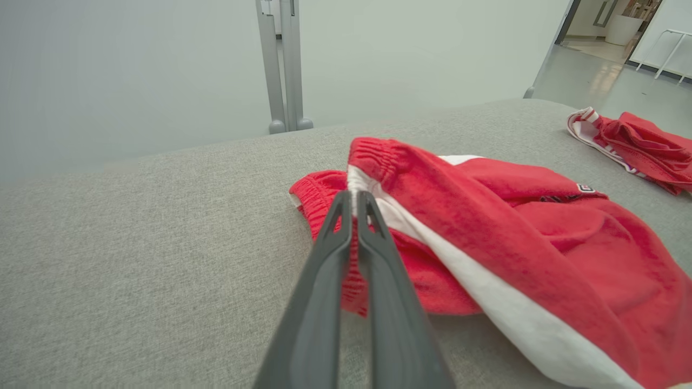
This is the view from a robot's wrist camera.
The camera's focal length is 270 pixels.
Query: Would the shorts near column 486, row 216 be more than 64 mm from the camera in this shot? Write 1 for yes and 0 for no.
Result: 1
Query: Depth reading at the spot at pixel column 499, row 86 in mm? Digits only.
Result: 925
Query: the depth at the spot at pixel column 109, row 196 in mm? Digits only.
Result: 234
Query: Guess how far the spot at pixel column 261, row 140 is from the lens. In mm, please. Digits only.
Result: 344
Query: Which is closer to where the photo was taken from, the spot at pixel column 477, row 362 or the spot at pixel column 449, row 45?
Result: spot at pixel column 477, row 362
